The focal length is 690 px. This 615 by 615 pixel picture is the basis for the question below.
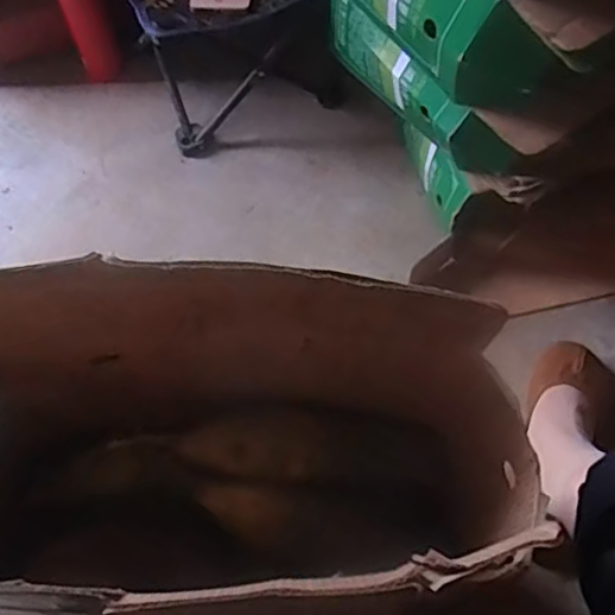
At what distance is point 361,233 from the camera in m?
0.926

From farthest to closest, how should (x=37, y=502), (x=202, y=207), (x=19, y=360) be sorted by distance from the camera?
(x=202, y=207)
(x=37, y=502)
(x=19, y=360)

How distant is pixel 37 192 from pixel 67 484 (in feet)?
1.936

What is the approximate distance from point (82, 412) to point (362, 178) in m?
0.592

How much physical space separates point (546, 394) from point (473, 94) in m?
0.323

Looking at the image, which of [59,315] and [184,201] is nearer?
[59,315]

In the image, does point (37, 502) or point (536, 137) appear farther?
point (536, 137)

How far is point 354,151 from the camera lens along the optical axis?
1.005 meters

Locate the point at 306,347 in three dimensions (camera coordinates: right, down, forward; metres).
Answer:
(-0.001, 0.026, 0.464)

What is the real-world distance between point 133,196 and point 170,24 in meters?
0.257

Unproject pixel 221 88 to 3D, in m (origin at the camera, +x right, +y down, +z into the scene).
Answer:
(-0.127, -0.322, 1.005)

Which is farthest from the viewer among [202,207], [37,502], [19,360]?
[202,207]

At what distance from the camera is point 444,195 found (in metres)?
0.847

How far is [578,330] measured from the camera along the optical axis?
0.852 m

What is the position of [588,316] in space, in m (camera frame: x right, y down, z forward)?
(0.342, 0.010, 0.862)

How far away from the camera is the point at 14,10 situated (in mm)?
989

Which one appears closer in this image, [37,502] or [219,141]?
[37,502]

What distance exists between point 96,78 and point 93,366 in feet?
2.499

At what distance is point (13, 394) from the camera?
47.6cm

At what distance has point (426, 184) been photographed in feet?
2.954

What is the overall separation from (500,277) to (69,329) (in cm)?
59.2

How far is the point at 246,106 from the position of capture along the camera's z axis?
103.1 centimetres

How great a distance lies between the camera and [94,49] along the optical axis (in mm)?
1042
